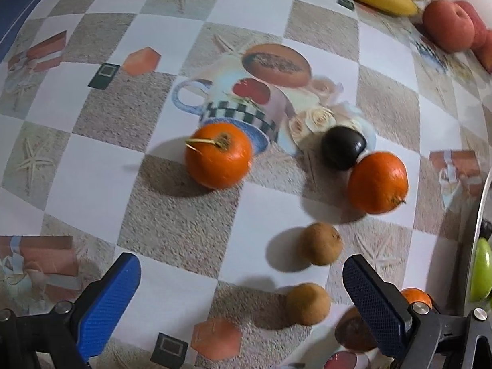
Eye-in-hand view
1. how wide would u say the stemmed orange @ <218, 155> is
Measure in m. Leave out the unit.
0.037
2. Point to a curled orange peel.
Can't see any curled orange peel
